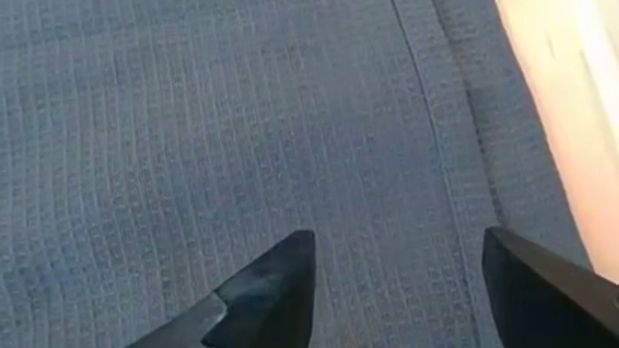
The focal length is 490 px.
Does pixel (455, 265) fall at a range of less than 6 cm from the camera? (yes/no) No.
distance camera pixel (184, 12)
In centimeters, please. Roughly 17.7 cm.
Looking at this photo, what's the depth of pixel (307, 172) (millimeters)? Roughly 162 mm.
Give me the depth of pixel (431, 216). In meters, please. Roughly 0.156 m.
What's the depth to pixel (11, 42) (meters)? Roughly 0.177 m.
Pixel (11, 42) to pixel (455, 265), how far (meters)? Roughly 0.167 m.
